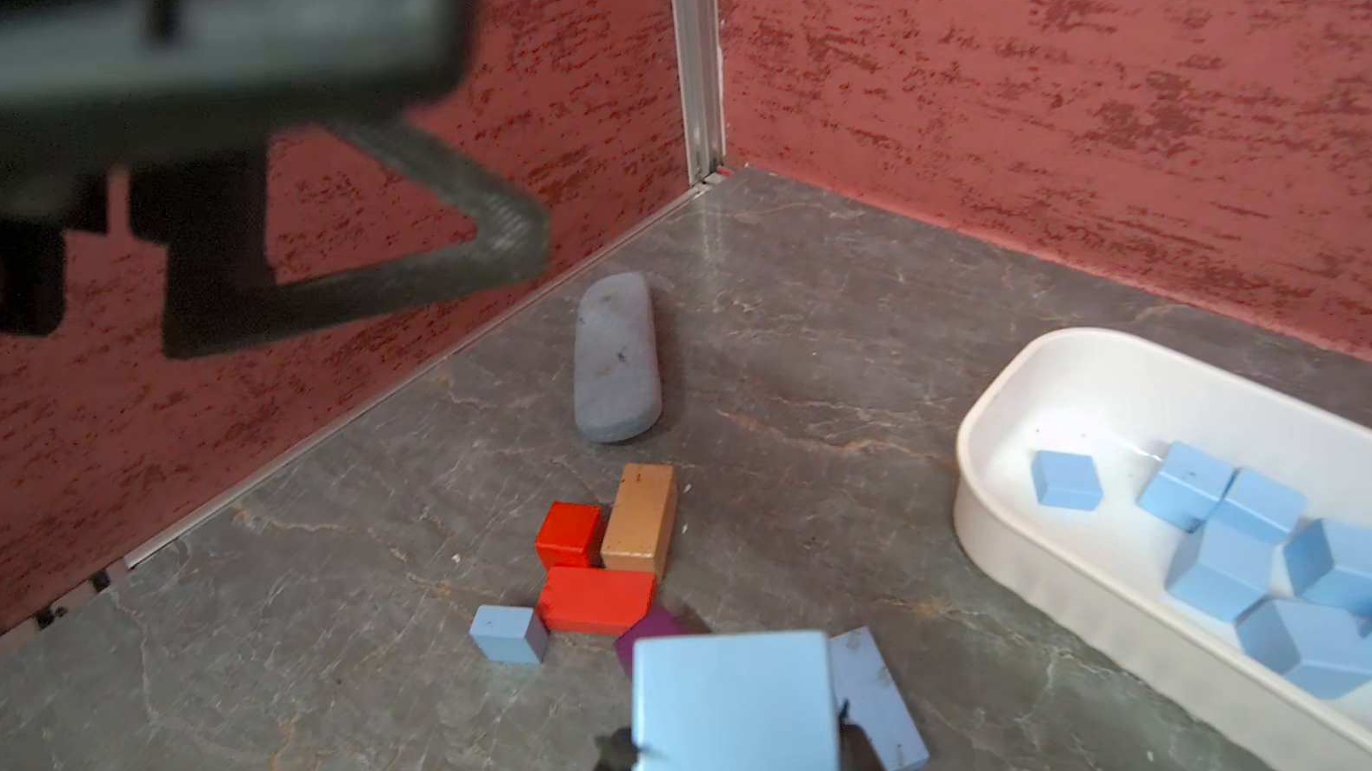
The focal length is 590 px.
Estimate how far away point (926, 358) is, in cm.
44.0
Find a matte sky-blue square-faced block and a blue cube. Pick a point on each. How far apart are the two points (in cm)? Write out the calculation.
Matte sky-blue square-faced block: pixel (733, 697), depth ≈ 8.4 cm
Blue cube: pixel (1302, 639), depth ≈ 25.9 cm
Gap in the image plane ≈ 25.9 cm
Depth gap = 25.9 - 8.4 = 17.5 cm
Straight-line distance = √(gap in the image plane² + depth gap²) = √(25.9² + 17.5²) = 31.3 cm
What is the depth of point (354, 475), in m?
0.397
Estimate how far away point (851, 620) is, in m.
0.312
